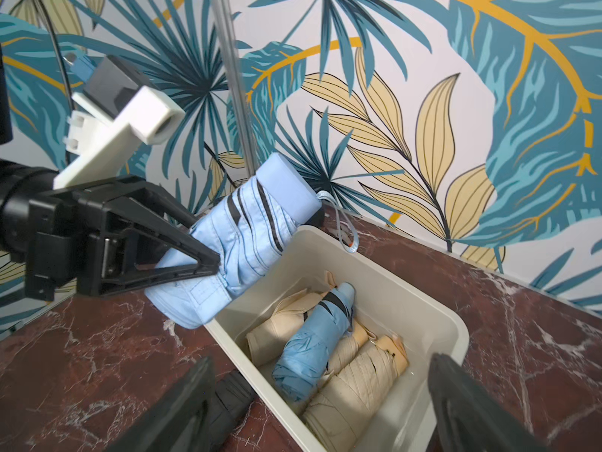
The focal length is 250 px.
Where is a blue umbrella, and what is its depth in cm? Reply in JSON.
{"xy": [312, 353], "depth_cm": 33.9}
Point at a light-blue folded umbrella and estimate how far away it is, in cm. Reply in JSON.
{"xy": [242, 230], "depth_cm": 20.0}
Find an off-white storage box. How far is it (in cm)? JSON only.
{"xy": [394, 305], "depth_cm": 37.8}
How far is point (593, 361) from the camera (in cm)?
41.8
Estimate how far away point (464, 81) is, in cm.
44.9
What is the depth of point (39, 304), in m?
0.540
